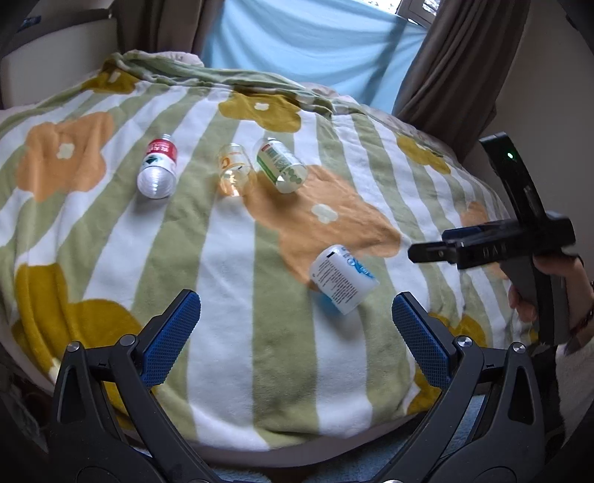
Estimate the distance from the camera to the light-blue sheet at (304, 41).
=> 86.6 cm
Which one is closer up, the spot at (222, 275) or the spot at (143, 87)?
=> the spot at (222, 275)
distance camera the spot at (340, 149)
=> 57.3 cm
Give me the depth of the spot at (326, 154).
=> 54.8 cm
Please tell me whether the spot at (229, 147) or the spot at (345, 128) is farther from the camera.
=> the spot at (345, 128)
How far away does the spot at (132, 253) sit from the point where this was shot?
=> 23.9 cm
